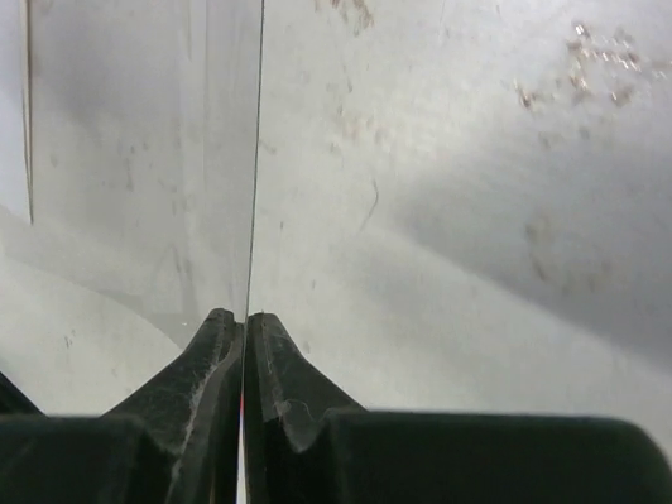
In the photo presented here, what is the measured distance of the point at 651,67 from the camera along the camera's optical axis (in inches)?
5.22

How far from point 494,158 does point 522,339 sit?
0.06m

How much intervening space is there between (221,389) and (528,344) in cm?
11.3

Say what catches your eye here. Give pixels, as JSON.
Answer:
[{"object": "thin clear glossy sheet", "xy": [248, 139]}]

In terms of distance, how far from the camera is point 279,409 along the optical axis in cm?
7.9

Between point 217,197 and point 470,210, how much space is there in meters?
0.10

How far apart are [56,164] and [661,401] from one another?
272 mm

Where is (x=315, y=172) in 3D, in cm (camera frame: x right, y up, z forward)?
(-0.8, 2.7, 18.9)

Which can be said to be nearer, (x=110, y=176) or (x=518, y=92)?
(x=518, y=92)

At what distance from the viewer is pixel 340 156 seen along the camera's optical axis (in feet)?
0.60

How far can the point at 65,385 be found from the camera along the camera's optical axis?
1.203 ft

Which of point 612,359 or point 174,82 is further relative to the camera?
point 174,82

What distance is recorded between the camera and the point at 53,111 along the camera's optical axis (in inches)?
9.99

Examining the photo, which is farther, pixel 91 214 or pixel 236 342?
pixel 91 214

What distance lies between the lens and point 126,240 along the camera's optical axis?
0.26 meters

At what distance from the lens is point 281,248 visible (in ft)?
0.69

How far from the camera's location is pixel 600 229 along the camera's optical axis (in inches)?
5.95

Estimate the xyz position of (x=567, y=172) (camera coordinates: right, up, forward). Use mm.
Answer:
(58, 20, 150)
